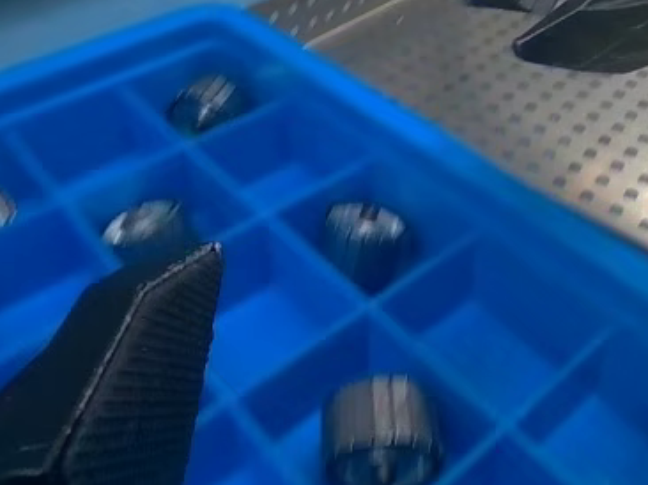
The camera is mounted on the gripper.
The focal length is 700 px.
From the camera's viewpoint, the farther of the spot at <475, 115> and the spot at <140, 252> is the spot at <475, 115>.
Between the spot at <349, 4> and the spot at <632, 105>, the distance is 7in.
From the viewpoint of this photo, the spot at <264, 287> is 10in away.
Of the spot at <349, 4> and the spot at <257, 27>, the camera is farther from the spot at <349, 4>.
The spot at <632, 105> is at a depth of 14in.
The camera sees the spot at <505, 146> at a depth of 14in.
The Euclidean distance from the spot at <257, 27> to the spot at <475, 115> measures 5in.
